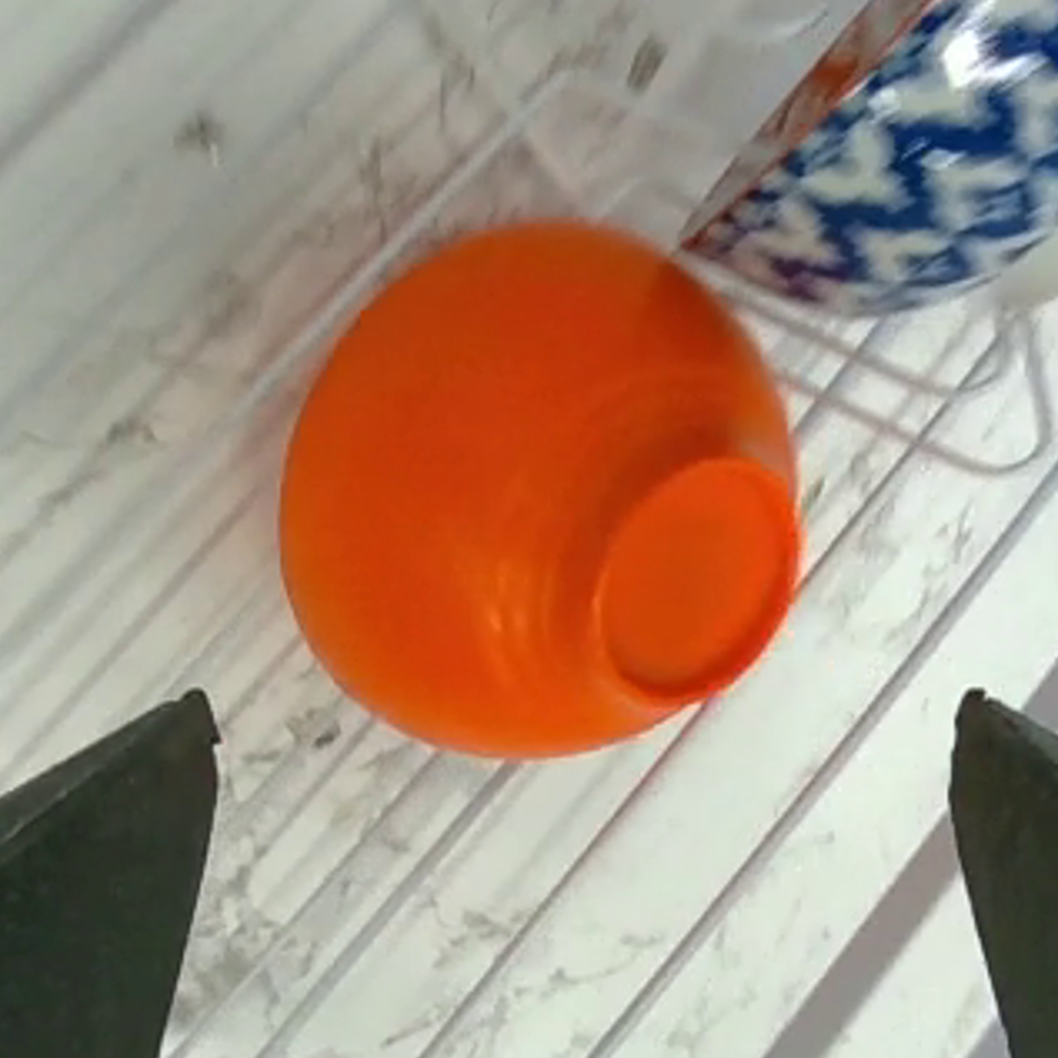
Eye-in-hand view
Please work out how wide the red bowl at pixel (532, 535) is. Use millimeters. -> 93 millimeters
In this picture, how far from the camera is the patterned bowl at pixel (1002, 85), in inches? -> 7 inches
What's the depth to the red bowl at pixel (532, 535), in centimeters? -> 22 centimeters
